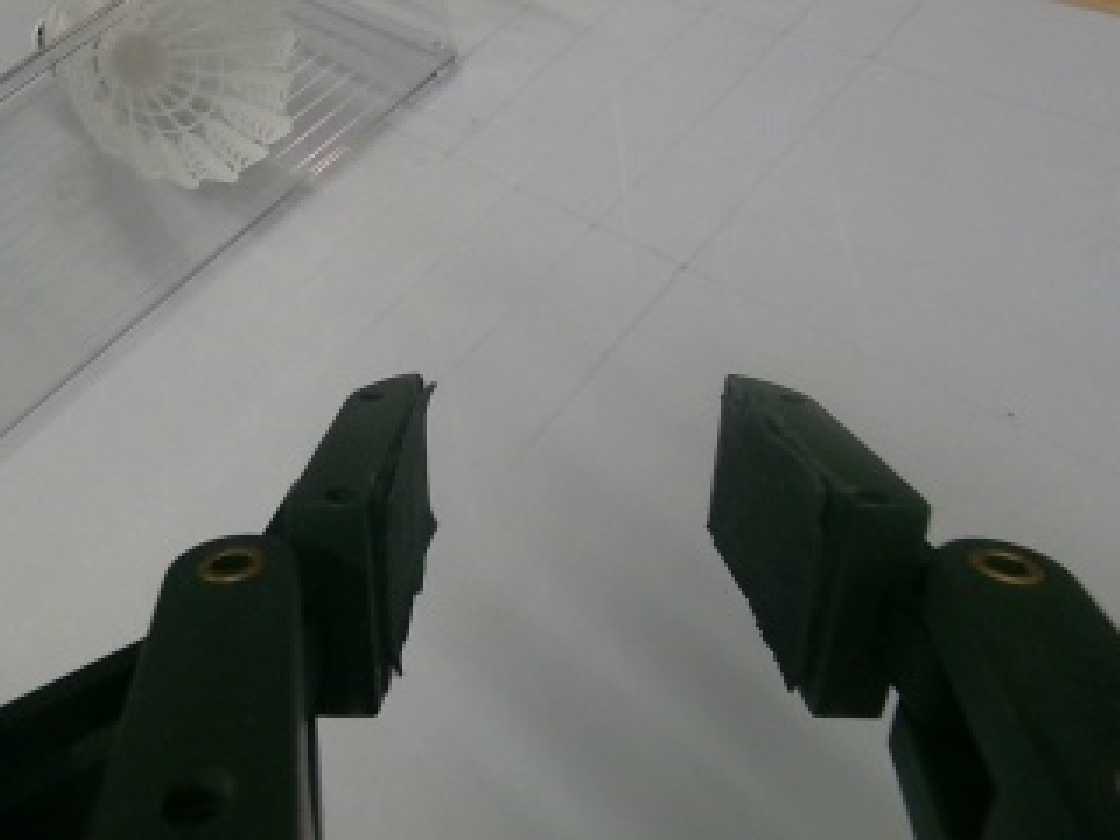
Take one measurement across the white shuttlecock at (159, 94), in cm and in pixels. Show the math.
Actual size ≈ 6.7 cm
Edge pixels: (71, 94), (288, 94)
Size in pixels = 288 − 71 = 217 px
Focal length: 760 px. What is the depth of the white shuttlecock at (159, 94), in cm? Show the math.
Distance = focal length × actual size ÷ size in pixels = 760 × 6.7 ÷ 217 = 23.5 cm
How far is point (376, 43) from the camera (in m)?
0.283
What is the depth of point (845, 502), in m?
0.074
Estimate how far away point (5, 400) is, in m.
0.223
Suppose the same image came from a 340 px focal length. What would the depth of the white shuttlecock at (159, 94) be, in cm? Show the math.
Distance = focal length × actual size ÷ size in pixels = 340 × 6.7 ÷ 217 = 10.5 cm
